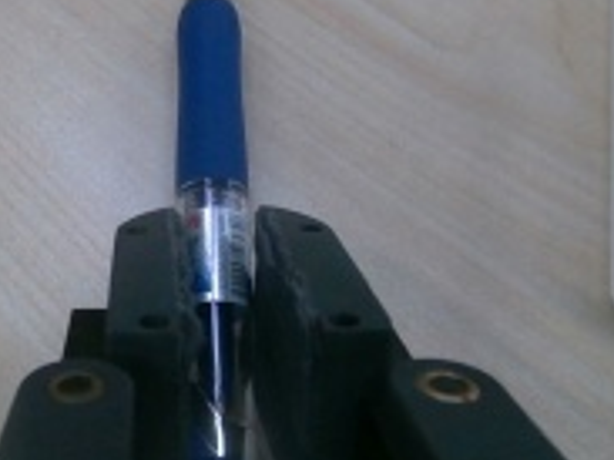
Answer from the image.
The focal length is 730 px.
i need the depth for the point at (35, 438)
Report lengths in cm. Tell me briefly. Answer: It's 5.8 centimetres away.
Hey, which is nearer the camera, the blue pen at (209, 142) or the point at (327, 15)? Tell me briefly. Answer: That's the blue pen at (209, 142).
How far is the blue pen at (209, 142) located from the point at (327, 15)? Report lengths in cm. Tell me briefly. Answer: Roughly 5.7 centimetres.
